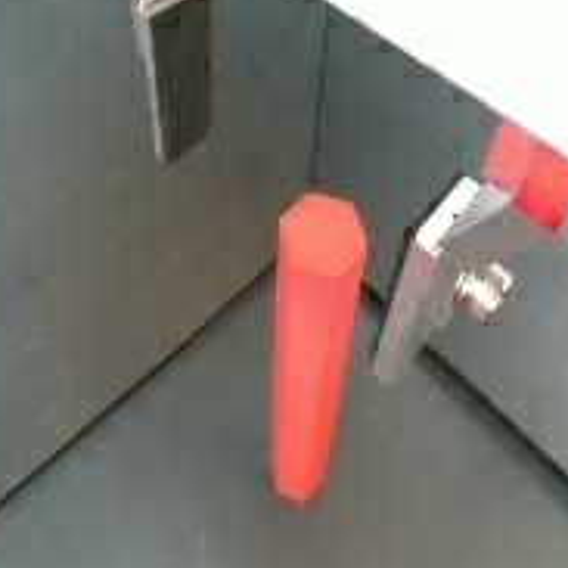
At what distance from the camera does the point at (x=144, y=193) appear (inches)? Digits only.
12
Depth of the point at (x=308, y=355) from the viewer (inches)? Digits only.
8
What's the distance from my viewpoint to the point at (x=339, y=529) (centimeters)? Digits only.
28
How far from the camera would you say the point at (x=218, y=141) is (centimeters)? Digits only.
34
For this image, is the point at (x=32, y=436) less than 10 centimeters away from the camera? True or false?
False.
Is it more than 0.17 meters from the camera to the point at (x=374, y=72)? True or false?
True.
